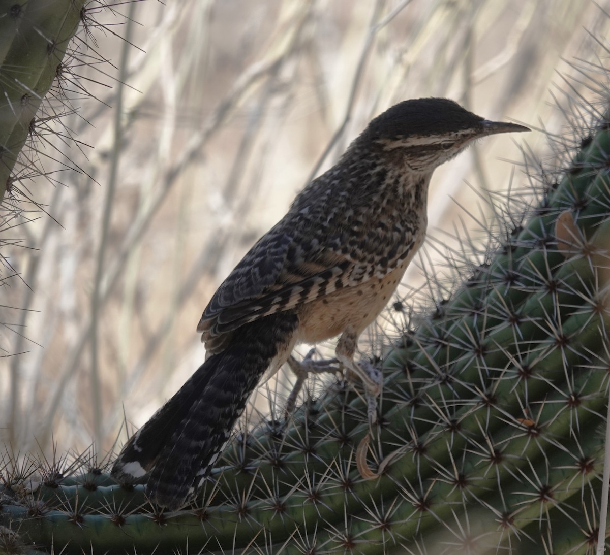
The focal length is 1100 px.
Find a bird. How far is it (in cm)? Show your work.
Location: (307, 290)
Endpoints: (148, 497), (456, 104)
Size in pixels = sqrt((456 - 148)**2 + (497 - 104)**2) = 499 px
Real size ~ 17.5 cm
Distance from the camera = focal length * real size / size in pixels = 1100 * 17.5 / 499 = 38.6 cm
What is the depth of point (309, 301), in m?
0.383
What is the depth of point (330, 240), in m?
0.386
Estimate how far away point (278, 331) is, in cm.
37.8
